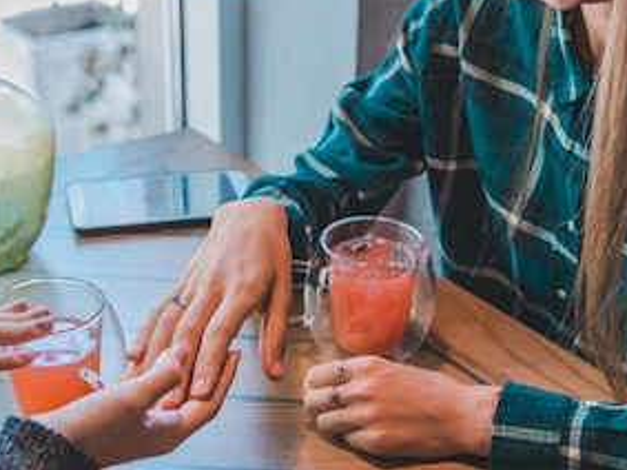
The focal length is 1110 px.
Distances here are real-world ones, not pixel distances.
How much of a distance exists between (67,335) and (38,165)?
336 millimetres

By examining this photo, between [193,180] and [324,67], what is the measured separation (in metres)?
0.51

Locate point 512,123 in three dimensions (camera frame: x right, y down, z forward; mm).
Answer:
(226, -127, 1267)

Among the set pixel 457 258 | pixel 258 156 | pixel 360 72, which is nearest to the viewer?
pixel 457 258

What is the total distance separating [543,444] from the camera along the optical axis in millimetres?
864

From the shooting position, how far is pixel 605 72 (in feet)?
3.19

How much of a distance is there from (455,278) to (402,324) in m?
0.39

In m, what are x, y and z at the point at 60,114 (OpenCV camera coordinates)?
(-0.50, -0.24, 2.19)

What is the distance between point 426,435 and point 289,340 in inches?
8.9

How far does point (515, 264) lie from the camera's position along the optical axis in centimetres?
131

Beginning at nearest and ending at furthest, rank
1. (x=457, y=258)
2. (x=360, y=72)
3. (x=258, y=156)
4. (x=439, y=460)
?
(x=439, y=460), (x=457, y=258), (x=360, y=72), (x=258, y=156)

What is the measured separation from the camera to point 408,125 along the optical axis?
1.36 metres

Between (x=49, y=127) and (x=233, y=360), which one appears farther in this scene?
(x=49, y=127)

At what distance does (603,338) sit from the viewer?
1022 mm

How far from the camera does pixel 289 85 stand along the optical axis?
196 centimetres

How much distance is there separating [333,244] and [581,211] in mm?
286

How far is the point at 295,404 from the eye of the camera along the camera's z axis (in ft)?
3.20

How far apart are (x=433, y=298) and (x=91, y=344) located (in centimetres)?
32

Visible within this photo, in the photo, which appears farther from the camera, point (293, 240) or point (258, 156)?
point (258, 156)

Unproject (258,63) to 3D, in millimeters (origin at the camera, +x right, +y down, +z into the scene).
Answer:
(-101, -312, 2036)

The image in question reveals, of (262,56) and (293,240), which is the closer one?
(293,240)

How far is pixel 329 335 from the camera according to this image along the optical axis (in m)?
1.06

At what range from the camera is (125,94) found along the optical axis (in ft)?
7.36
